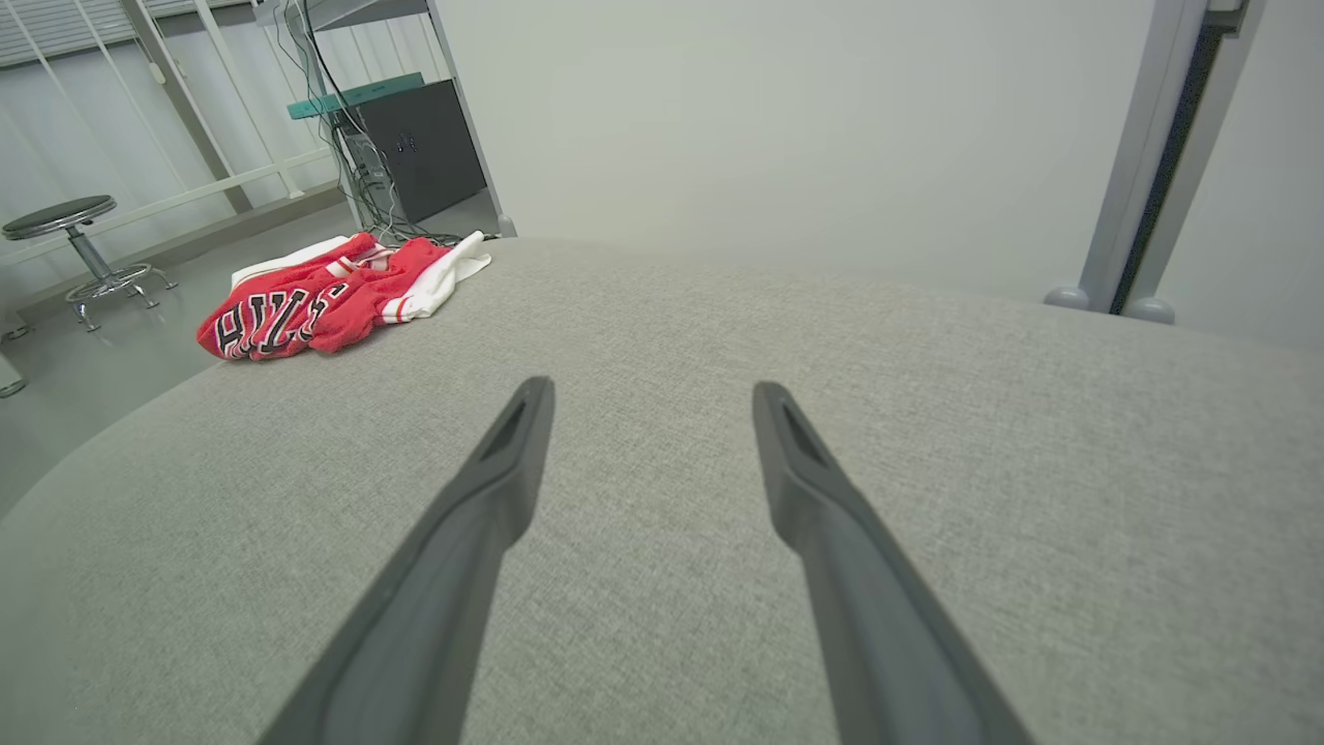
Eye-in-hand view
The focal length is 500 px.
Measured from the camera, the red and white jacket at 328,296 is 14.8 in away.
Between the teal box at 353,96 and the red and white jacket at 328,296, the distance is 68.1 in.
